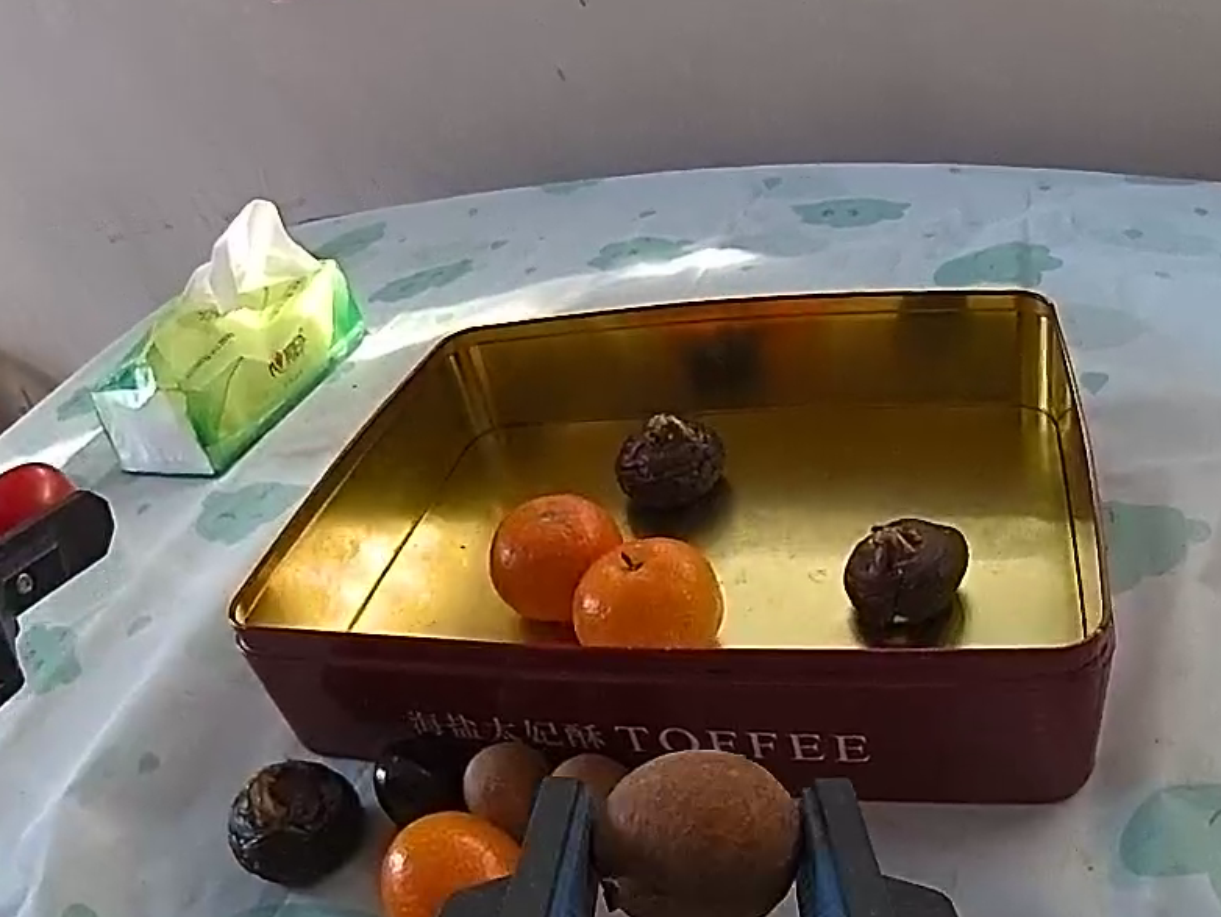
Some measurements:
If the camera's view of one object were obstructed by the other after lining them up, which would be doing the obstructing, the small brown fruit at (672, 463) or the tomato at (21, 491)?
the tomato
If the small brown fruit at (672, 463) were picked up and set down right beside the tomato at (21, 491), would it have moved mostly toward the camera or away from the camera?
toward the camera
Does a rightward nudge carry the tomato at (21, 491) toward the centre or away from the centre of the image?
toward the centre
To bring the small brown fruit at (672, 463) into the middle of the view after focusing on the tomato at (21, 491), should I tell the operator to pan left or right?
right
